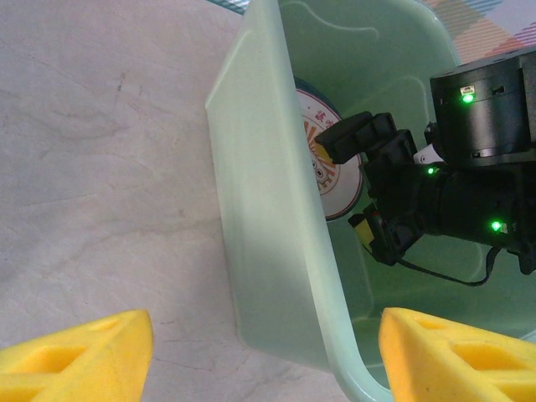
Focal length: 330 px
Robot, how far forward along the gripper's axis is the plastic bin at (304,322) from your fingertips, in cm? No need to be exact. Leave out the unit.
9
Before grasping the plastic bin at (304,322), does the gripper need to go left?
no
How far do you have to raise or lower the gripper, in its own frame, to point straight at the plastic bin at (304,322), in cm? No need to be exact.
down: 10
